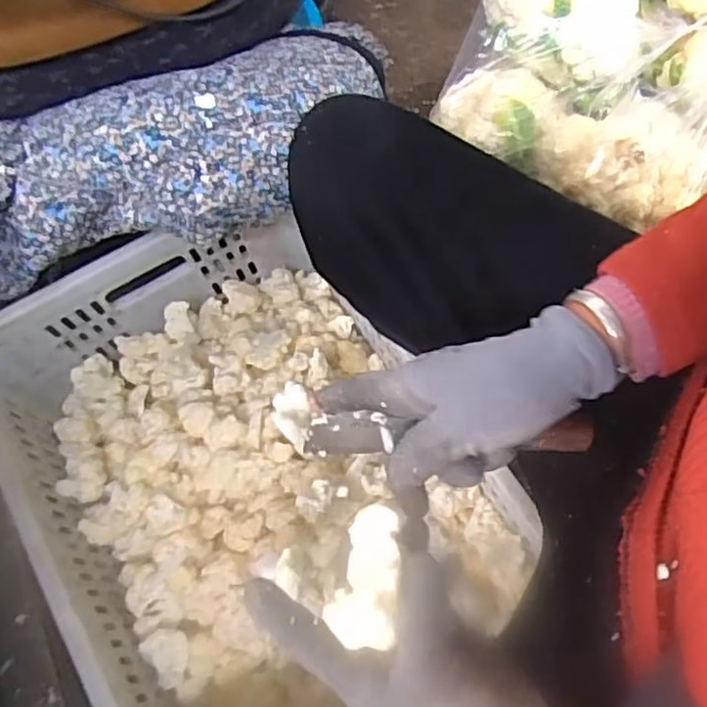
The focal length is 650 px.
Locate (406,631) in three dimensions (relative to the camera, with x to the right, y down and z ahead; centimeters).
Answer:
(2.7, 13.0, 30.4)

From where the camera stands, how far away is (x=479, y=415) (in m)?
0.316

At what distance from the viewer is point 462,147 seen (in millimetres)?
468

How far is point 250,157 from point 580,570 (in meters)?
0.418

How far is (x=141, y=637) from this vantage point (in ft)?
1.963

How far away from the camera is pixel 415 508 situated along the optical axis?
0.362 m

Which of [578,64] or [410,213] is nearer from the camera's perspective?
[410,213]

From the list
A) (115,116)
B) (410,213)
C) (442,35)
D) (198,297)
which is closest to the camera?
(410,213)

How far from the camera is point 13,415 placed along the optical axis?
0.660 meters

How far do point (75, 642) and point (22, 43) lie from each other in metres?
0.471

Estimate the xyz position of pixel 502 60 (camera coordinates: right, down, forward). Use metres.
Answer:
(0.150, -0.290, 0.623)

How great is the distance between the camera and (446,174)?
1.495ft

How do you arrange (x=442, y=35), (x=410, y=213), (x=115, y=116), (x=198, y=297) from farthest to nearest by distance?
(x=442, y=35), (x=198, y=297), (x=115, y=116), (x=410, y=213)

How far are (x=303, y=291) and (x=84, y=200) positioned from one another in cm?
26.5

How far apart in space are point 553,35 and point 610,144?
0.139 metres

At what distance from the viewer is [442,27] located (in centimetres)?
113.1

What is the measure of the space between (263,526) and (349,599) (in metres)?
0.278

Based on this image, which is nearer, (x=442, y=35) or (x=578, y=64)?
(x=578, y=64)

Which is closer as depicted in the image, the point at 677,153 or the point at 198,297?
the point at 677,153

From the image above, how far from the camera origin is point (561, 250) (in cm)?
42.6

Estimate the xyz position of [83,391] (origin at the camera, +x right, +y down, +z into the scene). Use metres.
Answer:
(-0.280, 0.040, 0.744)

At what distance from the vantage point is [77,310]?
69.4 cm

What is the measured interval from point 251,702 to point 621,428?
16.59 inches
